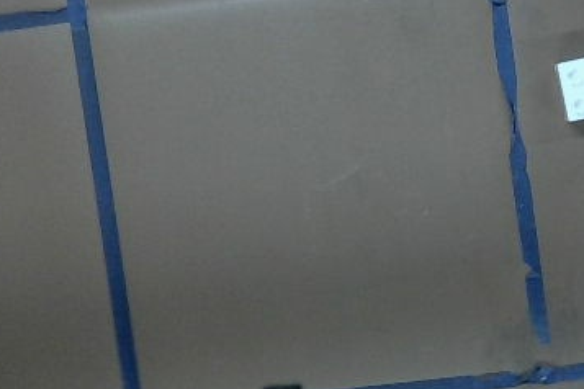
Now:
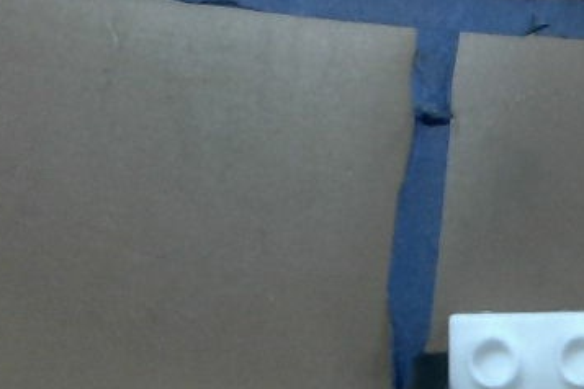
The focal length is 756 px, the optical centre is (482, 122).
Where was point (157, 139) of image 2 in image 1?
[393, 36]
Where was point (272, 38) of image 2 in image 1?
out of view
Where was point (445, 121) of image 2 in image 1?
[503, 2]
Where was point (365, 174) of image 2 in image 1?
[478, 30]
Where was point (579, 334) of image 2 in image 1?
[570, 69]
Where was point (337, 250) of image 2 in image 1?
[475, 62]
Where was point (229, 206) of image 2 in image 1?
[429, 55]
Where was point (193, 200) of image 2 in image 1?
[415, 56]
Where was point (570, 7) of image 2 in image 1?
out of view
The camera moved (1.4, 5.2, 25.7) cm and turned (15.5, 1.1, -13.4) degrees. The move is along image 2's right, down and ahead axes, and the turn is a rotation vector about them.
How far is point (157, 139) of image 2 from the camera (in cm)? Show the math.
Match in image 1: (393, 36)
Lens distortion: small
With the camera's turn undone = (393, 36) rotated by (-15.5, -1.1, 13.4) degrees = (377, 220)
Disparity in x = 377 - 157 = 220 px
Pixels from centre = 377 - 482 = -105 px
Depth = (focal length * move right - pixels from centre * move ahead) / disparity = (756 * 1.4 - (-105) * 25.7) / 220 = (1058.4 - (-2698.5)) / 220 = 3756.9 / 220 = 17.1 cm
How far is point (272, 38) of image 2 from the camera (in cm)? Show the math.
Match in image 1: out of view, so can't triangulate
Depth by eye ≈ 17.8 cm
